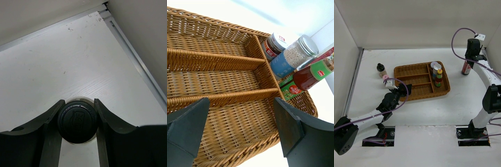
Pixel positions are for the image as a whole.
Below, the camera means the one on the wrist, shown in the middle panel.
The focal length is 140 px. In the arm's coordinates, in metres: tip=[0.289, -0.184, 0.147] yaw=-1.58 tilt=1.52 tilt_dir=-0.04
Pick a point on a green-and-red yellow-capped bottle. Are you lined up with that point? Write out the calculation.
Green-and-red yellow-capped bottle: at (310, 74)
Going straight down, the gripper lands at: (201, 130)
Gap right in the image ≈ 0.177 m
Gap up in the image ≈ 0.121 m
Image right, in the arm's axes = (cos(yaw), sin(yaw)) = (cos(-1.58), sin(-1.58)) = (-0.009, -1.000)
Image up, in the arm's axes = (-sin(yaw), cos(yaw)) = (1.000, -0.009)
Move = gap right × image right + gap up × image up = 0.177 × (-0.009, -1.000) + 0.121 × (1.000, -0.009) = (0.119, -0.178) m
Goal = tip + move = (0.289, -0.184) + (0.119, -0.178) = (0.408, -0.362) m
Length of the move = √(0.119² + (-0.178)²) = 0.214 m
Lined up (within 0.02 m)? 0.214 ≥ 0.02, so no
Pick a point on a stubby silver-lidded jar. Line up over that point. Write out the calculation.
Stubby silver-lidded jar: at (292, 57)
Going straight down, the gripper lands at: (201, 130)
Gap right in the image ≈ 0.152 m
Gap up in the image ≈ 0.172 m
Image right, in the arm's axes = (cos(yaw), sin(yaw)) = (cos(-1.58), sin(-1.58)) = (-0.009, -1.000)
Image up, in the arm's axes = (-sin(yaw), cos(yaw)) = (1.000, -0.009)
Move = gap right × image right + gap up × image up = 0.152 × (-0.009, -1.000) + 0.172 × (1.000, -0.009) = (0.171, -0.154) m
Goal = tip + move = (0.289, -0.184) + (0.171, -0.154) = (0.460, -0.338) m
Length of the move = √(0.171² + (-0.154)²) = 0.230 m
Lined up to begin with (within 0.02 m)? 0.230 ≥ 0.02, so no
